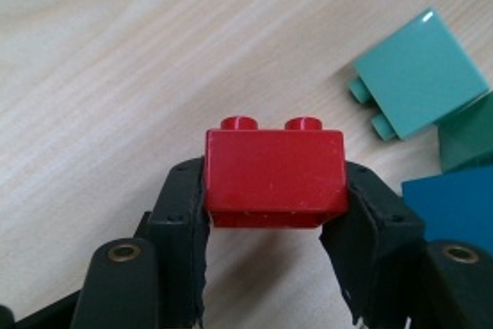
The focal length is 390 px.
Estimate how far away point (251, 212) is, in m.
0.088
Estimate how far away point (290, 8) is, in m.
0.154
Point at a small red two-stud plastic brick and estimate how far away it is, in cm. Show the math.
Pixel: (273, 176)
Edge pixels: (203, 172), (346, 172)
Size in the image = 346 − 203 = 143 px
Actual size ≈ 3.2 cm
Distance from the camera = focal length × actual size ÷ size in the image = 390 × 3.2 ÷ 143 = 8.7 cm
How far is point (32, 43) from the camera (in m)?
0.137
